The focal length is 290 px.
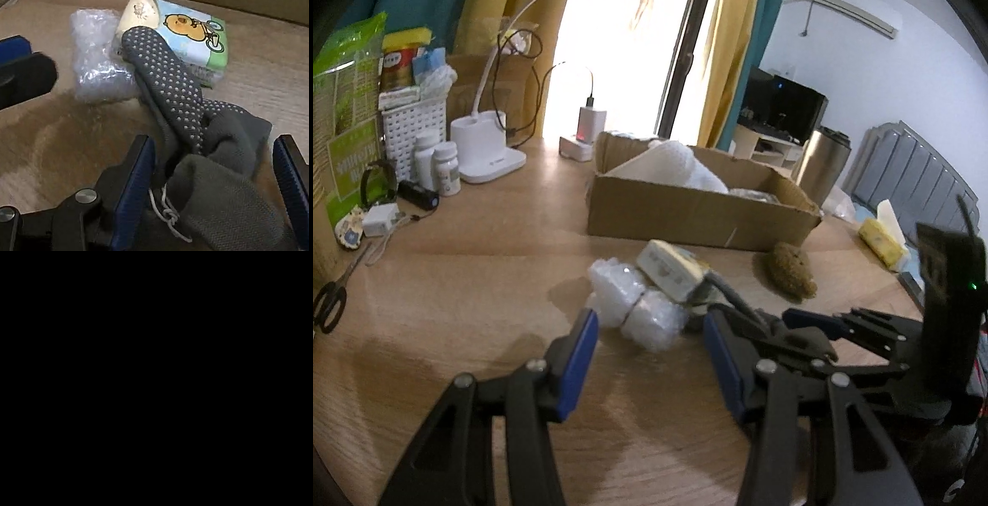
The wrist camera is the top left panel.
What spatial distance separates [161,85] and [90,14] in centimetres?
9.1

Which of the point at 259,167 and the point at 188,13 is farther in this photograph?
the point at 188,13

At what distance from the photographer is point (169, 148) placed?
0.447 feet

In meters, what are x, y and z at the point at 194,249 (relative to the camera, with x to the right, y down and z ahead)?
(0.015, 0.057, 0.123)

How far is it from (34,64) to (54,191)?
80mm

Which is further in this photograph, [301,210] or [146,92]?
[146,92]

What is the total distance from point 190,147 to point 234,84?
0.057 m

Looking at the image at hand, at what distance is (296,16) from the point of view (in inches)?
6.68

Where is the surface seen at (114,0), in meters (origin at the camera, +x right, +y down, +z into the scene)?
(-0.042, -0.119, 0.264)

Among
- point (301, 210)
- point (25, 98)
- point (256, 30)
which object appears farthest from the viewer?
point (256, 30)

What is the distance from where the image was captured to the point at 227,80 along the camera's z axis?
0.168m

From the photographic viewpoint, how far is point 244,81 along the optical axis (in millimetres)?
164

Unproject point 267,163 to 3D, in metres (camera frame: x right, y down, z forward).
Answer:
(0.054, 0.020, 0.133)

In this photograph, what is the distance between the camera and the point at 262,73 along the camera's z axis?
0.163 metres

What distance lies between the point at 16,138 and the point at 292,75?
19.3 centimetres

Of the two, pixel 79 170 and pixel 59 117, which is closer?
pixel 79 170

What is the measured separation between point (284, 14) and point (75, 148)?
0.544ft

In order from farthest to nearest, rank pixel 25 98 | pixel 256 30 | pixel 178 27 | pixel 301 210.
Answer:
pixel 256 30
pixel 178 27
pixel 25 98
pixel 301 210

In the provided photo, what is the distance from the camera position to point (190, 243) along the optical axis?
12.5 cm

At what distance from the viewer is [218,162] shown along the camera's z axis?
4.75 inches

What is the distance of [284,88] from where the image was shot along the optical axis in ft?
0.499

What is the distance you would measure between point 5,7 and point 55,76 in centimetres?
30.9

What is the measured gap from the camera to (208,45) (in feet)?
0.498
